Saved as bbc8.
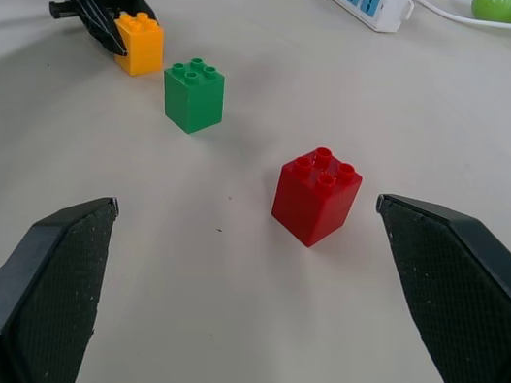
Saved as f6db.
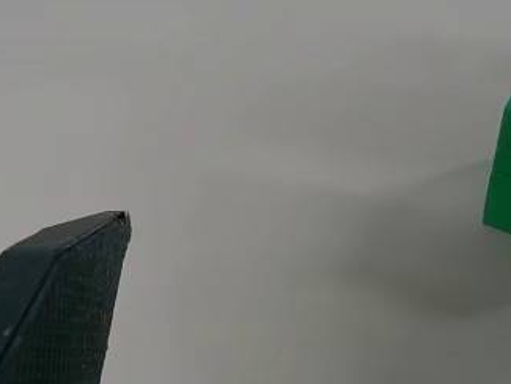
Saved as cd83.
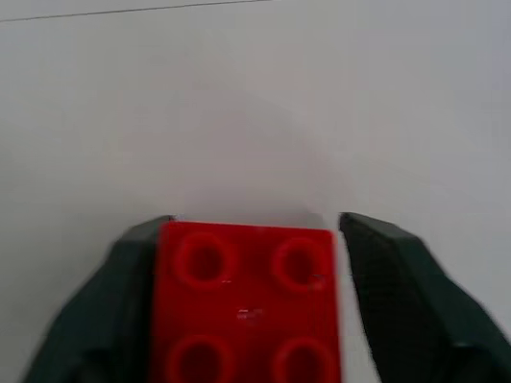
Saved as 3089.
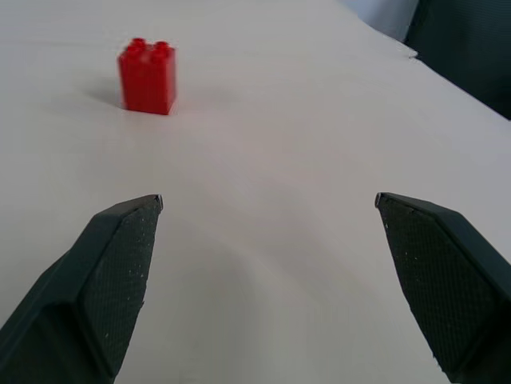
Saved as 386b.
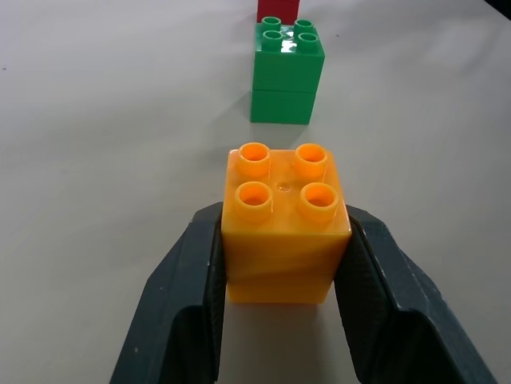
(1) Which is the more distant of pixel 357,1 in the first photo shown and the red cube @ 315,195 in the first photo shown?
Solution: pixel 357,1 in the first photo shown
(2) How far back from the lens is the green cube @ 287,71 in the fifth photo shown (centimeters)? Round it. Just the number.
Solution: 15
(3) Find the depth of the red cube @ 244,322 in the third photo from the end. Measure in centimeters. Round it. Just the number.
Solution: 7
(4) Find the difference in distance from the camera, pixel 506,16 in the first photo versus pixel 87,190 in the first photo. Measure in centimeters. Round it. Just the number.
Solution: 32
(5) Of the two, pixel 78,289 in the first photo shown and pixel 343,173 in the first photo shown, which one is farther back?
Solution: pixel 343,173 in the first photo shown
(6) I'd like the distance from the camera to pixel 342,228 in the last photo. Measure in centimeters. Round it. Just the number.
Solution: 7
